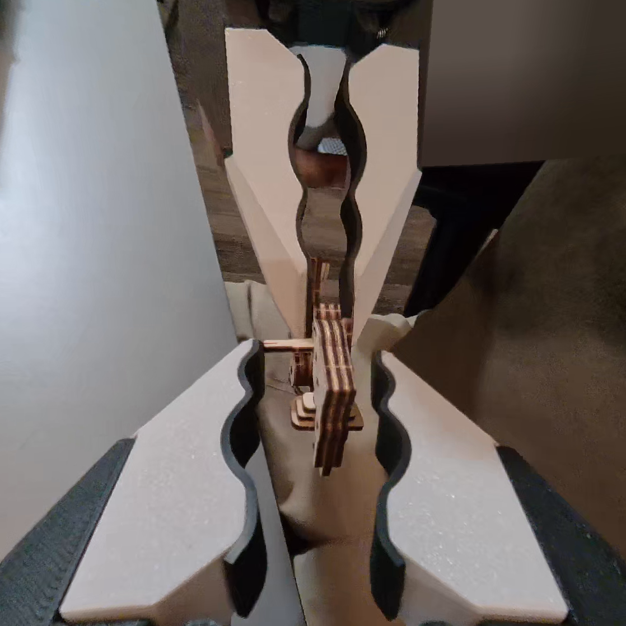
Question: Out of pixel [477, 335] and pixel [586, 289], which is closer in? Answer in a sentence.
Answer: Comparing pixel [477, 335] with pixel [586, 289], the nearer to the camera is pixel [586, 289].

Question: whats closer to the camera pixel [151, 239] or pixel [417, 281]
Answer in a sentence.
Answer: Weighing pixel [151, 239] against pixel [417, 281] for camera distance, the nearer is pixel [151, 239].

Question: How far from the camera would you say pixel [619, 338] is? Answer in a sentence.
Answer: From where the picture was taken, pixel [619, 338] is about 215 mm away.

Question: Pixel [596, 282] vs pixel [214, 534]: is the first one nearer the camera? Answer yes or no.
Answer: no

